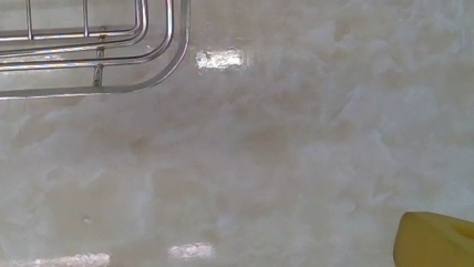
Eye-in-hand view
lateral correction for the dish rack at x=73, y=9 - Left
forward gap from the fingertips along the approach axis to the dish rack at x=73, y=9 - 180 mm
